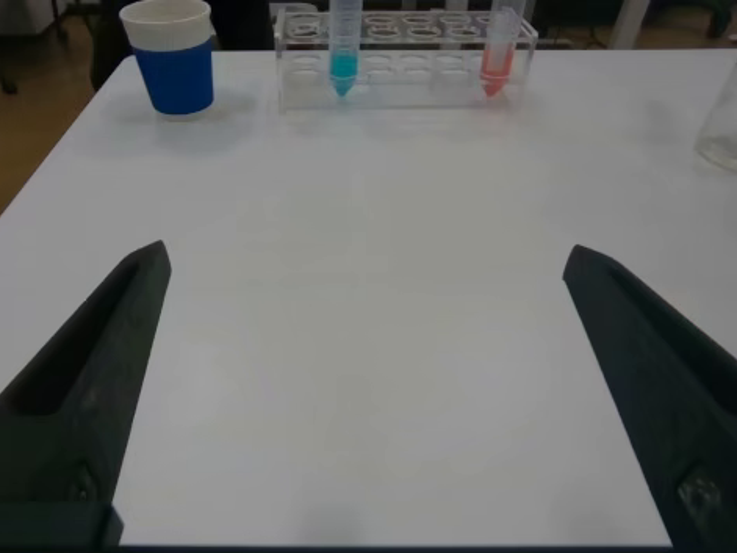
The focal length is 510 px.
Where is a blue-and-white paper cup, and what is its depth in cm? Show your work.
Location: (168, 24)
Opposite edges: (136, 58), (209, 56)
Apparent size = sqrt((209 - 136)^2 + (58 - 56)^2) = 73 px
Real size ≈ 6.3 cm
Distance from the camera = focal length * real size / apparent size = 510 * 6.3 / 73 = 44.0 cm
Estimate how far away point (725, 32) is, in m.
2.798
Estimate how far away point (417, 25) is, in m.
0.510
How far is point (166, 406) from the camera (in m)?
0.257
